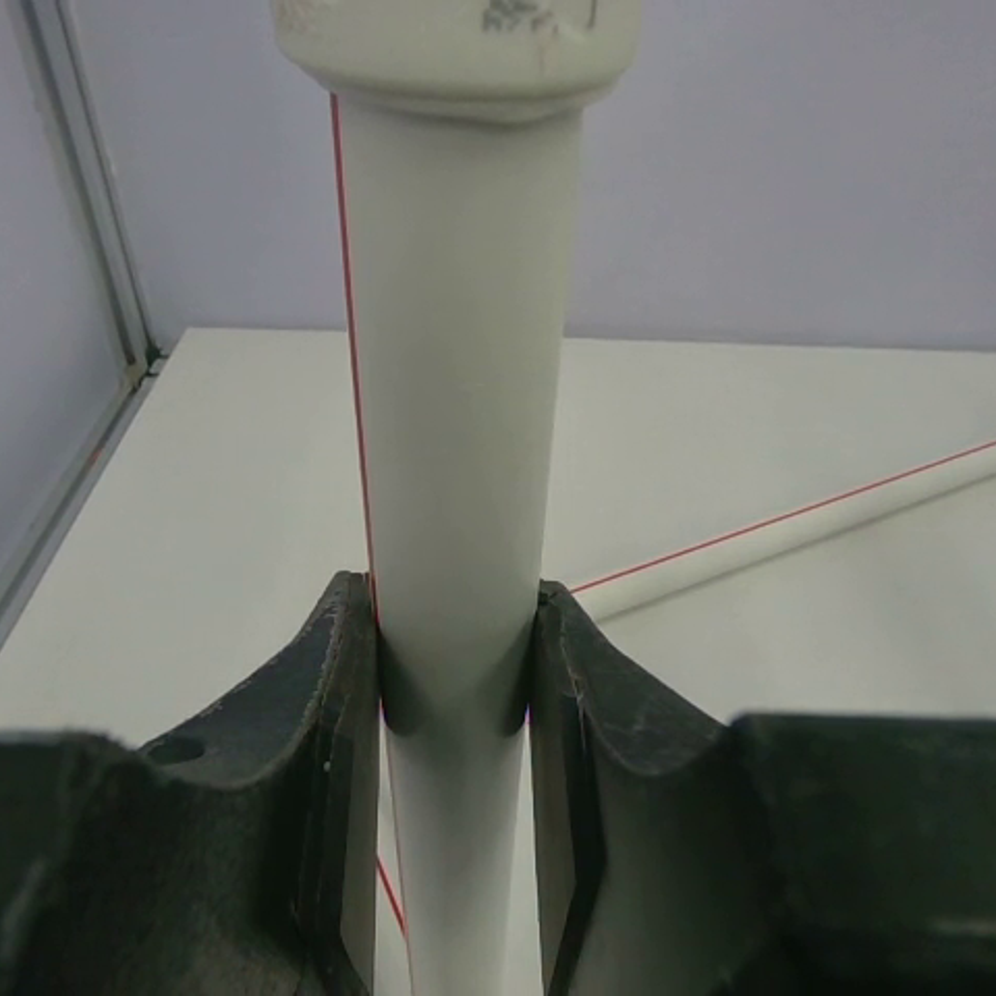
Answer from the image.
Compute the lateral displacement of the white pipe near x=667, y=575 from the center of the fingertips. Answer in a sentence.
It's 0.120 m right.
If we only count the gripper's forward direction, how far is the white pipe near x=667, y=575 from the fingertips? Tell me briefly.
Estimated 0.199 m.
